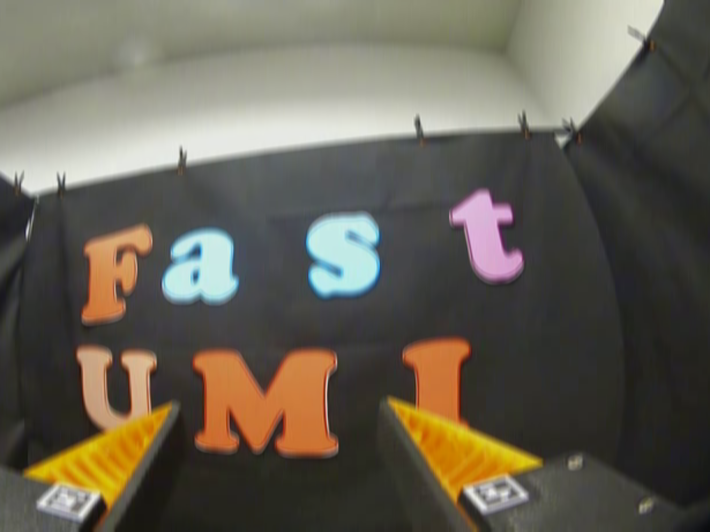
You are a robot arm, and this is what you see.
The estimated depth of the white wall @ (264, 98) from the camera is 2.0 m.
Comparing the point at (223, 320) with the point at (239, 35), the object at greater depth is the point at (239, 35).
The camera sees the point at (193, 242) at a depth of 1.0 m.
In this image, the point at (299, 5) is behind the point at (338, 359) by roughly 1.0 m.
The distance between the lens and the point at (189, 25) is 1.8 m.
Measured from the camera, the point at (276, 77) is 2.1 m away.
